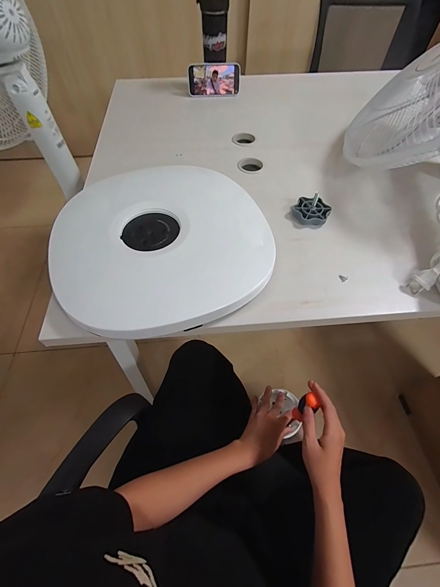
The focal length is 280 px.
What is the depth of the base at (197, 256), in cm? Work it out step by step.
Edges: (48, 252), (275, 252)
True span parallel to the image plane ~ 42.6 cm
Apparent span = 275 - 48 = 227 px
Distance from the camera = focal length * true span / apparent span = 280 * 42.6 / 227 = 52.5 cm
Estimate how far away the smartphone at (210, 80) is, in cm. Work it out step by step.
Edges: (188, 80), (239, 80)
True span parallel to the image plane ~ 16.3 cm
Apparent span = 239 - 188 = 51 px
Distance from the camera = focal length * true span / apparent span = 280 * 16.3 / 51 = 89.5 cm
